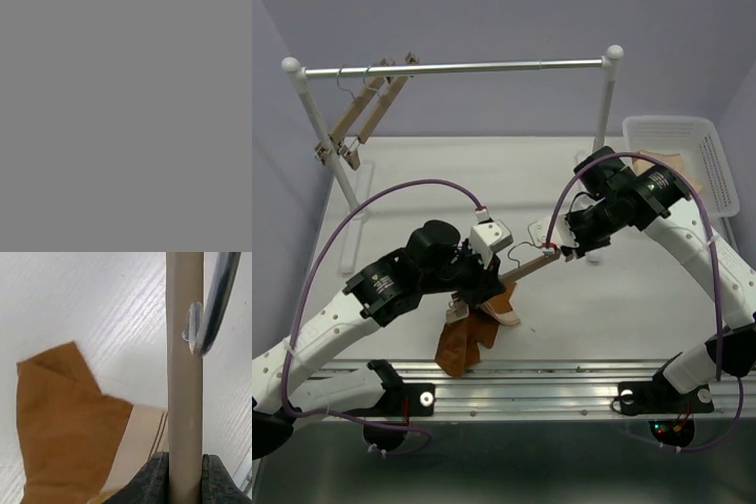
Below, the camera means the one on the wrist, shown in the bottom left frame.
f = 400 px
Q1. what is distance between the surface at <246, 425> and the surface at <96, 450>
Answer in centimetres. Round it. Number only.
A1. 14

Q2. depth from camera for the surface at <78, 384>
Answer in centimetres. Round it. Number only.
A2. 37

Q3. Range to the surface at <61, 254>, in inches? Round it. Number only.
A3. 16

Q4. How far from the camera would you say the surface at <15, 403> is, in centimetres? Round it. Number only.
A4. 37

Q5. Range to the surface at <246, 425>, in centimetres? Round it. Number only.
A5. 37

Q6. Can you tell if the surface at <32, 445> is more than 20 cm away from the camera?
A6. Yes.

